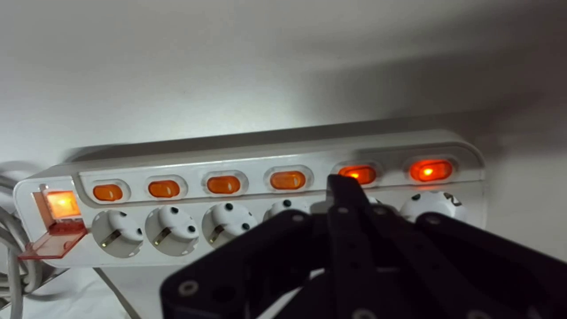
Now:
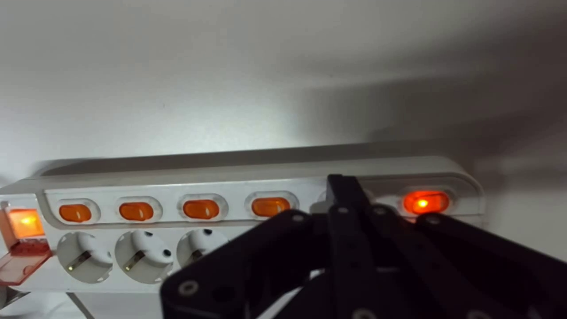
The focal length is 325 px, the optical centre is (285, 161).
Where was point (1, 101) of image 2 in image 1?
[34, 93]
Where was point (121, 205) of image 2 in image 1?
[150, 184]
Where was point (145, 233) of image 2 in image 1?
[171, 210]
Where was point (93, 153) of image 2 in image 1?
[119, 139]
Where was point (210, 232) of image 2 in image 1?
[231, 207]
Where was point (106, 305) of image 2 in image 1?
[134, 282]
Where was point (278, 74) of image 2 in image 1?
[290, 58]
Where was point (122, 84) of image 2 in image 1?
[146, 73]
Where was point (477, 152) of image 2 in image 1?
[478, 125]
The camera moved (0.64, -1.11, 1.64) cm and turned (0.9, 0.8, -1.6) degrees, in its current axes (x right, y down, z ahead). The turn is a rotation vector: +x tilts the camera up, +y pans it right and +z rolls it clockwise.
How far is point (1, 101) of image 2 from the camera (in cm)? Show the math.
Match in image 1: (34, 93)
Lens distortion: small
Corrected for the turn = (34, 93) rotated by (-0.9, -0.8, 1.6) degrees = (29, 91)
Shift in x = 29 - 1 = 28 px
Pixels from centre = 29 - 285 = -256 px
Depth = (focal length · move right - pixels from centre · move ahead) / shift = (325 · 0.64 - (-256) · 1.64) / 28 = (208 - (-419.84)) / 28 = 627.84 / 28 = 22.4 cm
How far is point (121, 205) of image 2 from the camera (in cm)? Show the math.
Match in image 1: (150, 184)
Lens distortion: small
Corrected for the turn = (150, 184) rotated by (-0.9, -0.8, 1.6) degrees = (144, 185)
Shift in x = 144 - 121 = 23 px
Pixels from centre = 144 - 285 = -141 px
Depth = (focal length · move right - pixels from centre · move ahead) / shift = (325 · 0.64 - (-141) · 1.64) / 23 = (208 - (-231.24)) / 23 = 439.24 / 23 = 19.1 cm
